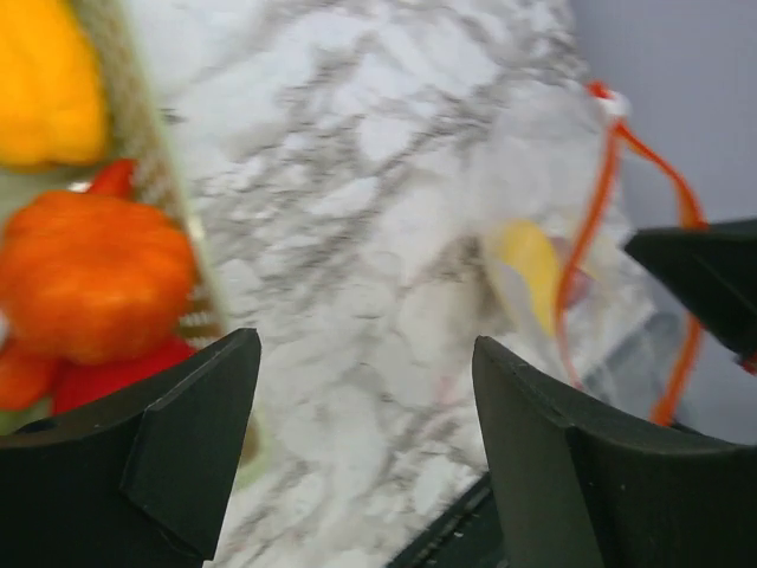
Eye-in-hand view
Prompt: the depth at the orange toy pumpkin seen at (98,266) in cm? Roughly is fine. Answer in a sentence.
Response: The camera sees the orange toy pumpkin seen at (98,266) at a depth of 19cm.

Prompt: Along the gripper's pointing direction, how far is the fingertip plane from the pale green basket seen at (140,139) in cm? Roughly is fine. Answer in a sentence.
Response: The axial distance from the jaws to the pale green basket seen at (140,139) is 14cm.

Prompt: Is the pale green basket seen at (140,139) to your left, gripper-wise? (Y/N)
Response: Y

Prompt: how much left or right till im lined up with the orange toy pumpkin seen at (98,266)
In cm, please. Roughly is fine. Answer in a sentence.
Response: The horizontal offset in the image from the tool tip to the orange toy pumpkin seen at (98,266) is 11cm to the left.

